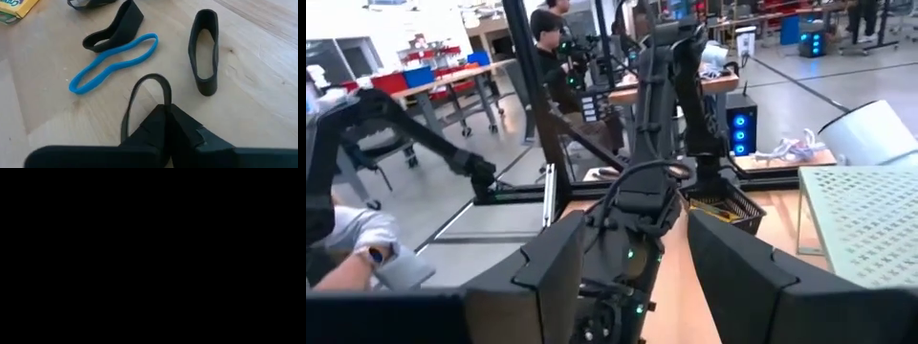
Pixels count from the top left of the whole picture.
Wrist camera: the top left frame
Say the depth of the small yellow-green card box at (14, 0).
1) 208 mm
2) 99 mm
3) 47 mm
1
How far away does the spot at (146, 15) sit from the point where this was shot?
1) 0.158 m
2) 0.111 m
1
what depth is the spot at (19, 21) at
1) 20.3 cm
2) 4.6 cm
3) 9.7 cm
1
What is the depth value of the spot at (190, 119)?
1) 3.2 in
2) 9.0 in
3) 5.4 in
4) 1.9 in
1
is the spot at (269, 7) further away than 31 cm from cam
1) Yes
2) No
2
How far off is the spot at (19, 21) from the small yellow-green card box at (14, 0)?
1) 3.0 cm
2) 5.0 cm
1
